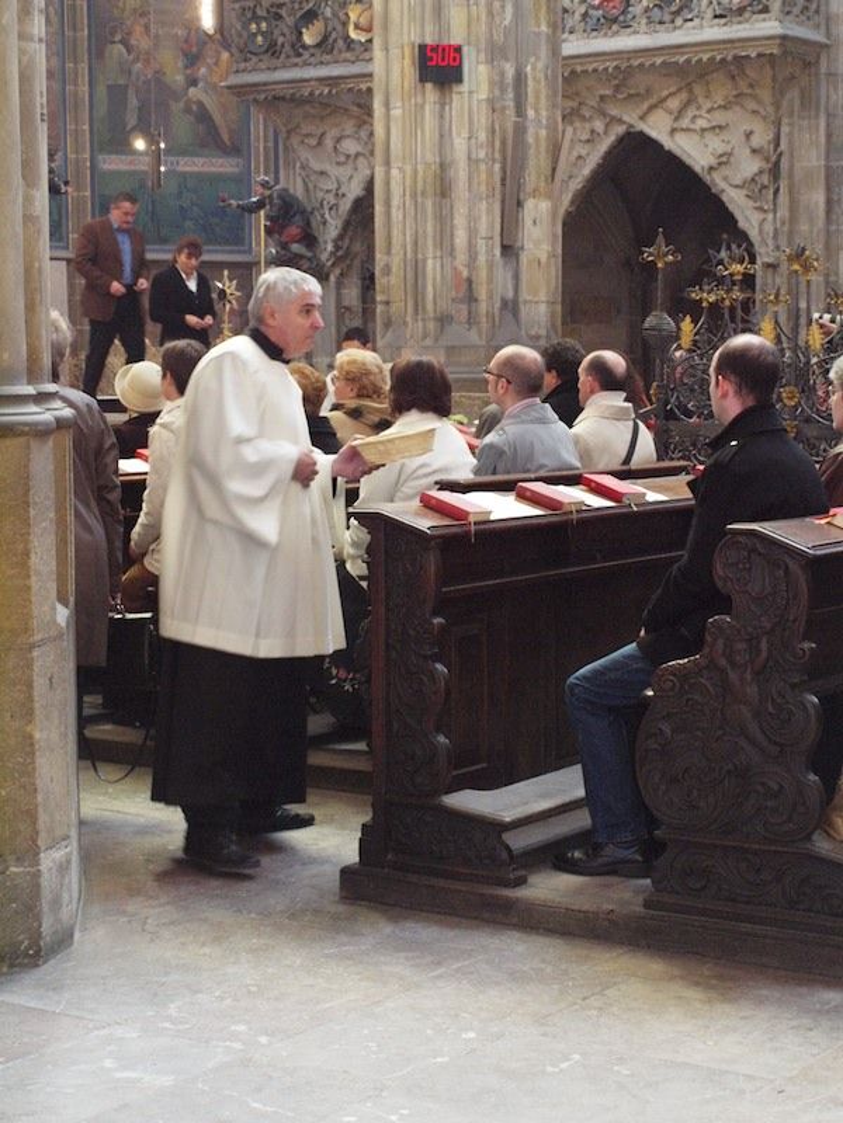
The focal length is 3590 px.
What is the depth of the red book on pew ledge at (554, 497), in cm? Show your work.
Edge pixels: (515, 488), (583, 508)
Real size ≈ 22.1 cm
Size in the image = √((583 - 515)² + (508 - 488)²) = 71 px
Depth = focal length × real size / size in the image = 3590 × 22.1 / 71 = 1117.5 cm
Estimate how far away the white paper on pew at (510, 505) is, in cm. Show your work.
Edge pixels: (468, 493), (544, 514)
Real size ≈ 23.8 cm
Size in the image = √((544 - 468)² + (514 - 493)²) = 79 px
Depth = focal length × real size / size in the image = 3590 × 23.8 / 79 = 1081.5 cm
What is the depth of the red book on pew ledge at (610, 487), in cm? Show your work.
Edge pixels: (582, 475), (644, 502)
Real size ≈ 22.3 cm
Size in the image = √((644 - 582)² + (502 - 475)²) = 68 px
Depth = focal length × real size / size in the image = 3590 × 22.3 / 68 = 1177.3 cm
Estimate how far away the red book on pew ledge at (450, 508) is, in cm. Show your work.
Edge pixels: (419, 497), (490, 517)
Real size ≈ 21.3 cm
Size in the image = √((490 - 419)² + (517 - 497)²) = 74 px
Depth = focal length × real size / size in the image = 3590 × 21.3 / 74 = 1033.3 cm
